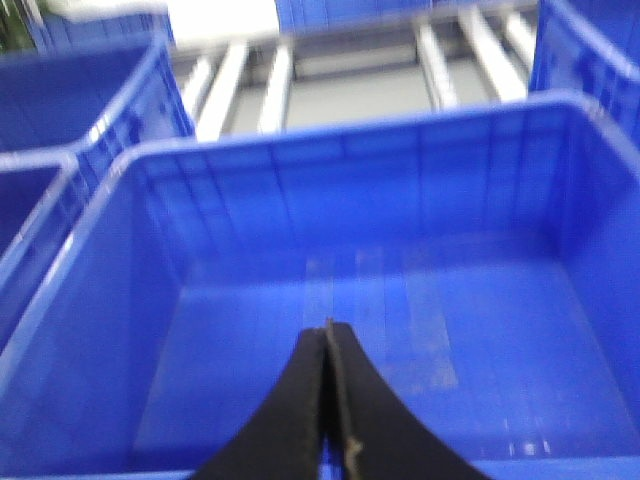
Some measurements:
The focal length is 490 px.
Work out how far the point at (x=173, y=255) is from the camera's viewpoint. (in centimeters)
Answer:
About 53.9 cm.
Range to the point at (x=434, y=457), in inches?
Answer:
Maybe 2.6 in.
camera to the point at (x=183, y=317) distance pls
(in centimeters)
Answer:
52.3 cm, roughly.
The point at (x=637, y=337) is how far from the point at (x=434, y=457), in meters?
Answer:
About 0.372 m apart.
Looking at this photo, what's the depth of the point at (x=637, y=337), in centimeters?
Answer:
I'd say 36.3 cm.
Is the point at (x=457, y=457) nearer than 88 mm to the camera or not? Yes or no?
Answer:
Yes.
